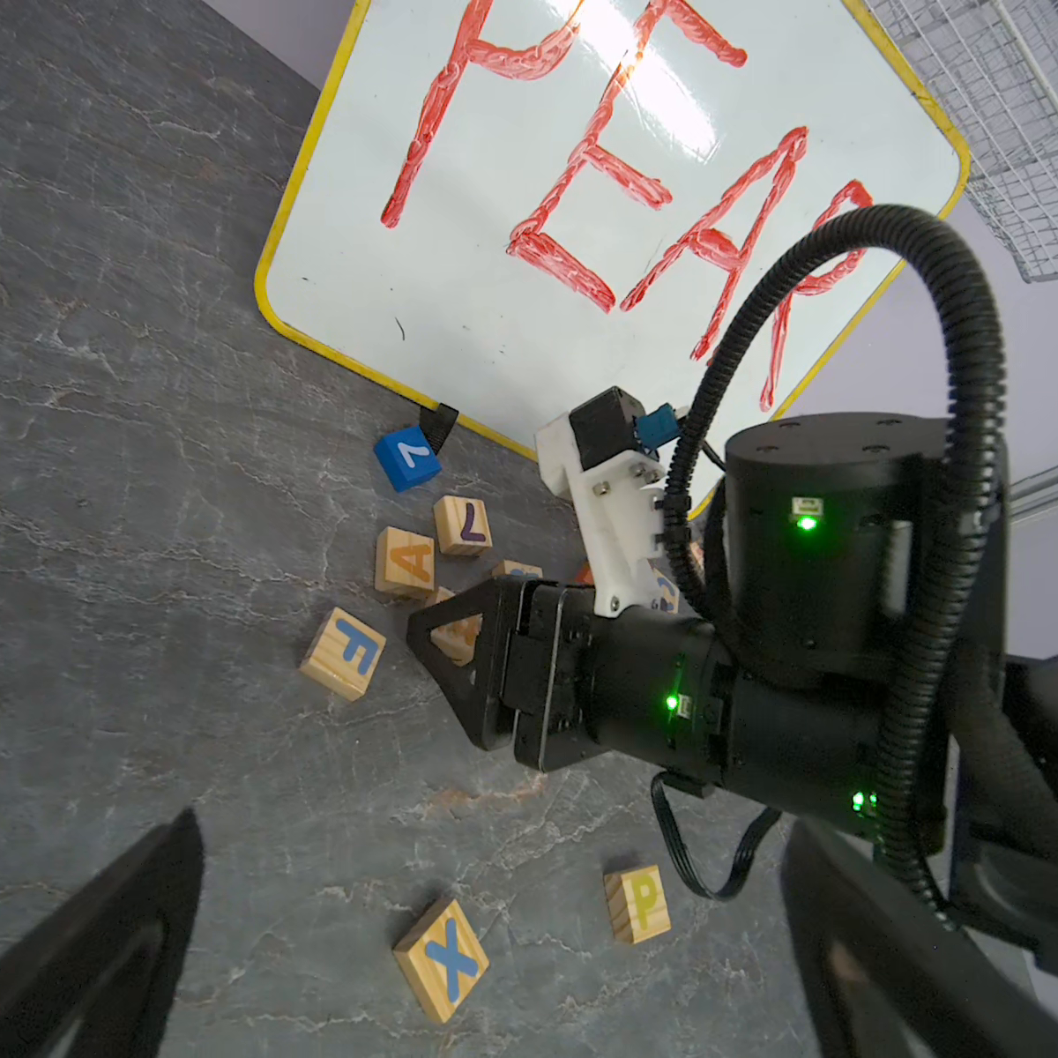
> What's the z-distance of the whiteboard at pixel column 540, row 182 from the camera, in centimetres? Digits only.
32.2
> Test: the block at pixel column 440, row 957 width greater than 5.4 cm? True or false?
false
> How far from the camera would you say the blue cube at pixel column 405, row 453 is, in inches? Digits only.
14.0
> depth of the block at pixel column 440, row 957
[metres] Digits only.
0.253
